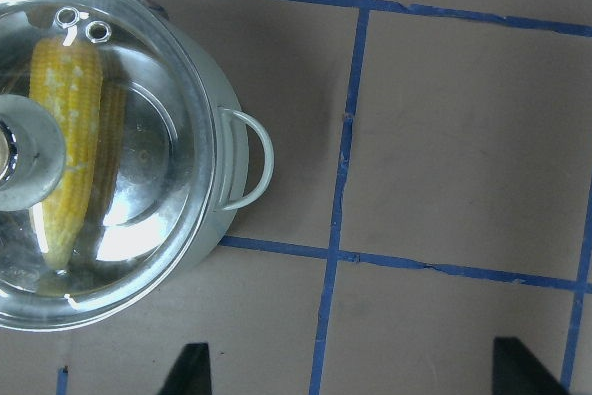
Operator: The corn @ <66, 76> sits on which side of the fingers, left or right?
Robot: left
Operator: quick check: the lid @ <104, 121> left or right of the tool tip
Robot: left
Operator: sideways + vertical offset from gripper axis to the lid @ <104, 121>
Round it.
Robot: 7in left, then 3in up
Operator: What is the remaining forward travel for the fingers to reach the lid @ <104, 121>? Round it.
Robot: 9in
